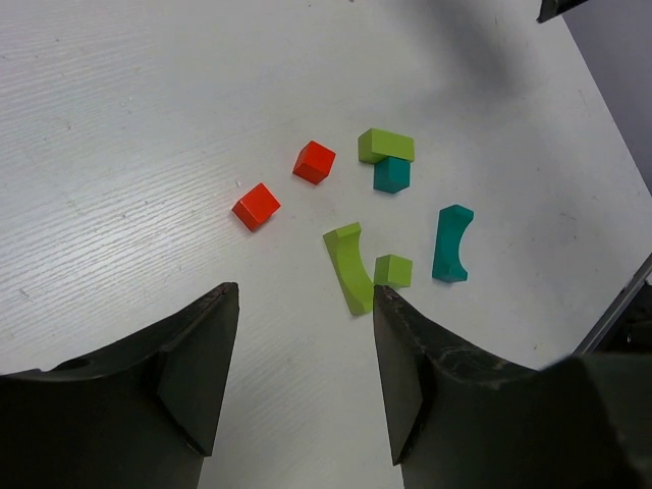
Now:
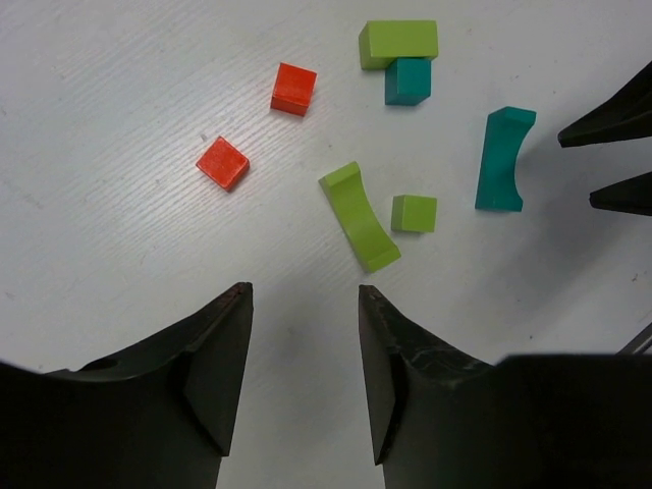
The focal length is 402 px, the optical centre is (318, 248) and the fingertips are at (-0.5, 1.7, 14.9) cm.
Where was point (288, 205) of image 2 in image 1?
[298, 251]
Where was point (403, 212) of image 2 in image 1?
[389, 267]
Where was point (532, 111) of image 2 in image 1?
[471, 210]
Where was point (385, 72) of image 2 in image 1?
[374, 166]
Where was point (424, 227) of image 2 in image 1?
[403, 281]
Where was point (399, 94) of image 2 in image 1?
[390, 181]
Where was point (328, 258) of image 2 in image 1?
[324, 300]
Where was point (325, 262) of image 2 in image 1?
[321, 303]
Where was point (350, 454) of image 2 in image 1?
out of view
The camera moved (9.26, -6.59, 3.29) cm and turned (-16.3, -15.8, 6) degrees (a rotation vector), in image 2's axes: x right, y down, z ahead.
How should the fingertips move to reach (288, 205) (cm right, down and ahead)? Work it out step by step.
Same point in image 1: (298, 251)
Lens distortion: small
Corrected for the turn = (298, 251) rotated by (16.3, 15.8, -6) degrees = (407, 128)
Disparity in x = 407 - 288 = 119 px
Pixels from centre = 407 - 318 = 89 px
Depth = (focal length * move right - pixels from centre * move ahead) / disparity = (402 * 9.26 - 89 * 3.29) / 119 = (3722.52 - 292.81) / 119 = 3429.71 / 119 = 28.8 cm
Right of the camera = (x - centre x) * depth / focal length = (288 - 318) * 28.8 / 402 = -2.1 cm
Down from the camera = (y - centre y) * depth / focal length = (205 - 248) * 28.8 / 402 = -3.1 cm
From the fingertips = (right, down, depth) - fingertips = (-2.1, -3.1, 28.8) - (-0.5, 1.7, 14.9) = (-1.6, -4.8, 13.9) cm
Would closing now pinch that exact spot? no
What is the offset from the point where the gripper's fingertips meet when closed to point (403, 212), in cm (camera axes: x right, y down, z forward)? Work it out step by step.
Same point in image 1: (389, 267)
Lens distortion: small
Corrected for the turn = (389, 267) rotated by (16.3, 15.8, -6) degrees = (513, 131)
Disparity in x = 513 - 403 = 110 px
Pixels from centre = 513 - 318 = 195 px
Depth = (focal length * move right - pixels from centre * move ahead) / disparity = (402 * 9.26 - 195 * 3.29) / 110 = (3722.52 - 641.55) / 110 = 3080.97 / 110 = 28.0 cm
Right of the camera = (x - centre x) * depth / focal length = (403 - 318) * 28.0 / 402 = 5.9 cm
Down from the camera = (y - centre y) * depth / focal length = (212 - 248) * 28.0 / 402 = -2.5 cm
From the fingertips = (right, down, depth) - fingertips = (5.9, -2.5, 28.0) - (-0.5, 1.7, 14.9) = (6.4, -4.2, 13.1) cm
Would closing now pinch that exact spot? no
